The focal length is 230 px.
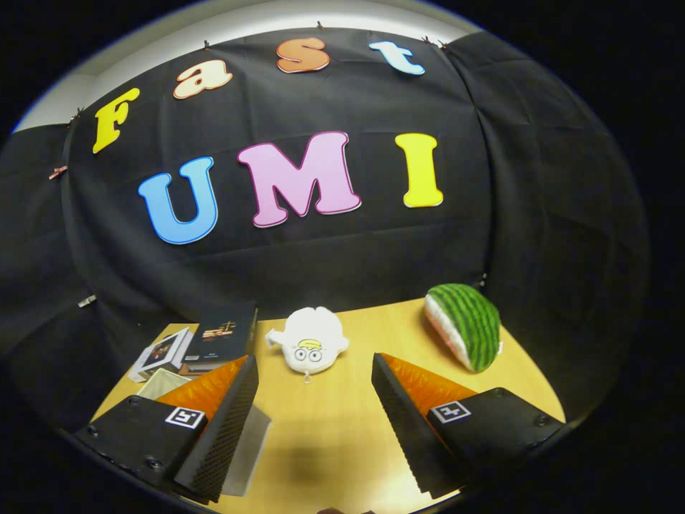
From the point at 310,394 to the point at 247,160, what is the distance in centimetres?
75.7

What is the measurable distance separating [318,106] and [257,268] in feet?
2.182

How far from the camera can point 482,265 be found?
0.940 meters

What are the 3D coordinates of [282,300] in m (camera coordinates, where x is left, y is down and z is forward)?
(0.218, 0.186, 0.829)

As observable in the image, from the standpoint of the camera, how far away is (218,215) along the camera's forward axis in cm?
68.4

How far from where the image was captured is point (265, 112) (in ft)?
1.880

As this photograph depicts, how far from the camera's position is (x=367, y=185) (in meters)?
0.729

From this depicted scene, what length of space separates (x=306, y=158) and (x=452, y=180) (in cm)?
53.7

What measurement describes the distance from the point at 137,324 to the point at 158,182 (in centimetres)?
77.6

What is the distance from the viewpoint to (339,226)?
30.07 inches

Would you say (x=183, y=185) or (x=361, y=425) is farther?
(x=183, y=185)

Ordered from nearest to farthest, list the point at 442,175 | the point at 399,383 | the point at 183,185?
the point at 399,383 → the point at 183,185 → the point at 442,175

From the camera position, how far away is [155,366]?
0.393 m

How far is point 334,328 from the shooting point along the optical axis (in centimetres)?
53.3

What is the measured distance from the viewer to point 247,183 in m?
0.661

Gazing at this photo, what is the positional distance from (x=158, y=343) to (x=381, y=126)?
1.096 m

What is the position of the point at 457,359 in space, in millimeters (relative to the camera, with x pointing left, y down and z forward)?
(-282, 270, 457)

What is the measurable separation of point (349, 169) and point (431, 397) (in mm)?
728

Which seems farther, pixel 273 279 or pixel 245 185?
pixel 273 279

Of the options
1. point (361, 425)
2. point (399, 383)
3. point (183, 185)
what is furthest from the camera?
point (183, 185)

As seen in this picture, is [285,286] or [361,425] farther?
[285,286]

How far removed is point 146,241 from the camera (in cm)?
65.5

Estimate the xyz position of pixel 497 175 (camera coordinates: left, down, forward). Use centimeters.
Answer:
(-65.5, -39.0, 75.7)
